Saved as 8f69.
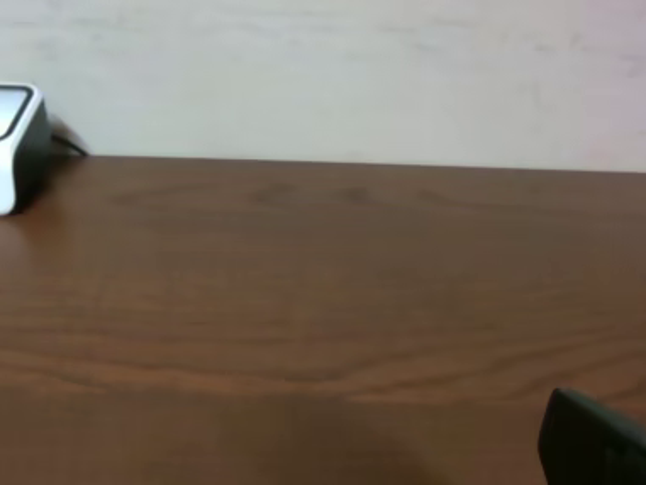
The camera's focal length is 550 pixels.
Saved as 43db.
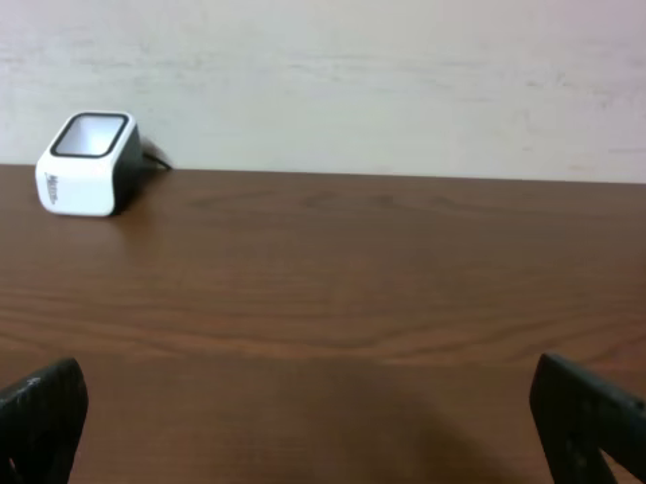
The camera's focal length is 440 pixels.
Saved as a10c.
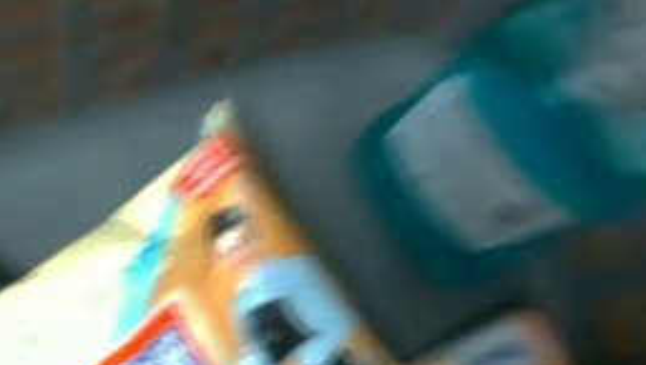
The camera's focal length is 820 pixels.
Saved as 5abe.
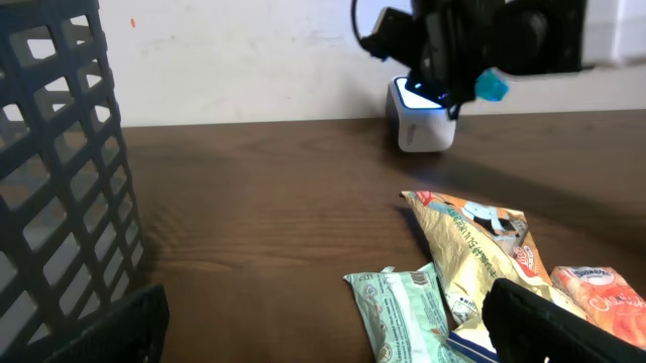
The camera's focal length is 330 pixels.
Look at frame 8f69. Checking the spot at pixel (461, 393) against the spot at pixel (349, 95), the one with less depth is the spot at pixel (461, 393).
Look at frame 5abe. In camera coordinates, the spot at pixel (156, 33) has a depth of 50.1cm.
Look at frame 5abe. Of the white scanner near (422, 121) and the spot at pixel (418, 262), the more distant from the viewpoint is the white scanner near (422, 121).
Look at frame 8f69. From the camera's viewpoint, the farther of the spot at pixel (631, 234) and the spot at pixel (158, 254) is the spot at pixel (631, 234).
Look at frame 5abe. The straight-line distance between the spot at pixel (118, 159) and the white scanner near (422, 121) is 38.2cm.
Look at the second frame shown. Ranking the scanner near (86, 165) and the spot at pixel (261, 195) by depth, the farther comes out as the spot at pixel (261, 195).
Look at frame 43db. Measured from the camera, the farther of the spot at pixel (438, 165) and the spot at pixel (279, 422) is the spot at pixel (438, 165).
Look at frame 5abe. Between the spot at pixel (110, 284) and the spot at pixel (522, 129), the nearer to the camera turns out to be the spot at pixel (110, 284).
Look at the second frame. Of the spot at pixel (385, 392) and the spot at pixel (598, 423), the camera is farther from the spot at pixel (385, 392).
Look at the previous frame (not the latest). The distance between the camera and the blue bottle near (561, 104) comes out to 25.2cm.
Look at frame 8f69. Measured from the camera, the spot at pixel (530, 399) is 33.2cm away.
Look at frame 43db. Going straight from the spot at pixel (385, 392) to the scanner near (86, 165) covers 37.9cm.
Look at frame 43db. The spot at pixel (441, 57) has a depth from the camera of 52.9cm.
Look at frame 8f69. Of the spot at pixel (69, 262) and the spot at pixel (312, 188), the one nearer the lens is the spot at pixel (69, 262).
